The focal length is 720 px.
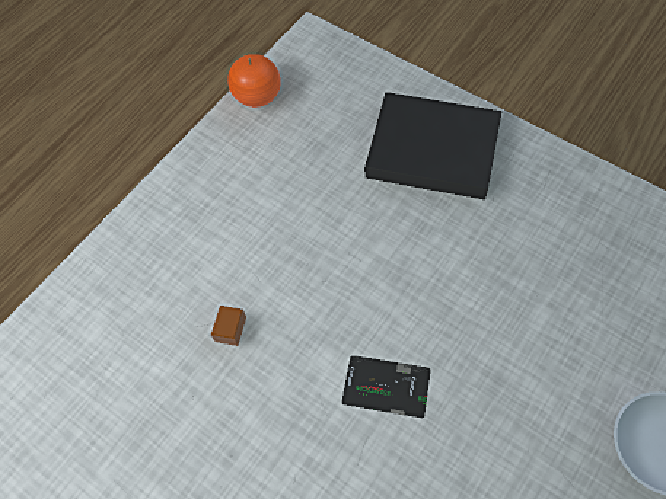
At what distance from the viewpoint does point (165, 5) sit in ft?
7.60

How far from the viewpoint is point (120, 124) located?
210.2 cm

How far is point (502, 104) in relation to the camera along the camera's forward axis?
2060 mm

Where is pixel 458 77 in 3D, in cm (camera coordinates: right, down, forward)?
(37.0, -50.8, 211.4)

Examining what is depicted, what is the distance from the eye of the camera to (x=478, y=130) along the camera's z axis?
33.99 inches

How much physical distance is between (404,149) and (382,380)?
0.916ft

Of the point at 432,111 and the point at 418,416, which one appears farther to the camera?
the point at 432,111

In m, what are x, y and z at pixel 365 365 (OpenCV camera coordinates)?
(0.034, 0.123, 0.761)

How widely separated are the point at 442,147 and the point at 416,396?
11.76 inches

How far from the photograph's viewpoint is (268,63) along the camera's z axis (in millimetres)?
892

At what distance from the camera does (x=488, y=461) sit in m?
0.71

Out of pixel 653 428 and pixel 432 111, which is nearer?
pixel 653 428

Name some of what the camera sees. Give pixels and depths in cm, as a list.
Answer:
- card (386, 386): 74.9 cm
- box (433, 146): 85.6 cm
- block (229, 325): 76.5 cm

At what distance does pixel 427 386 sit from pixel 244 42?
1710 millimetres

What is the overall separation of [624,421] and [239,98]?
57.2 cm

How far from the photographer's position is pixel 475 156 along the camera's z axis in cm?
84.6

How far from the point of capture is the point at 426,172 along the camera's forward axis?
0.84 m
